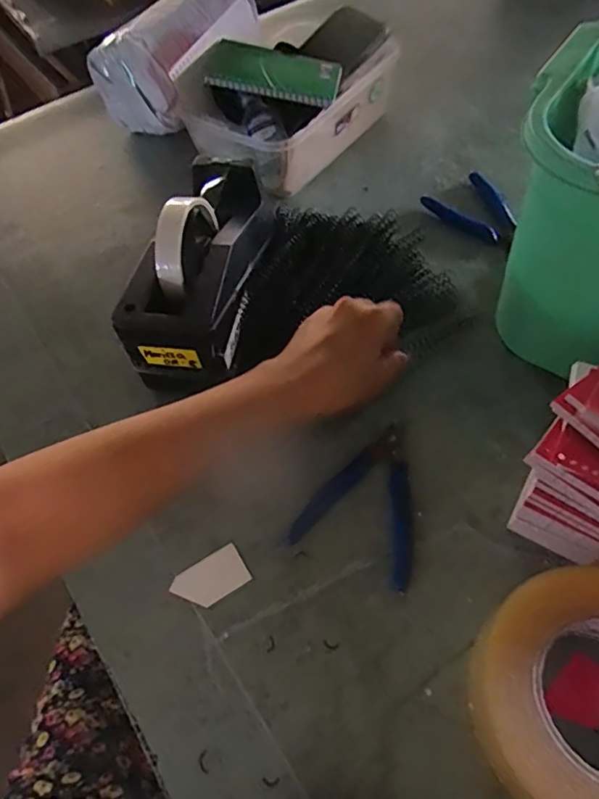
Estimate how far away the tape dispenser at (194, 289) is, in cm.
44.2
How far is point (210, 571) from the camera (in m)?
0.37
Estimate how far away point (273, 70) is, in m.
0.56
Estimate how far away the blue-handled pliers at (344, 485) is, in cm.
39.0
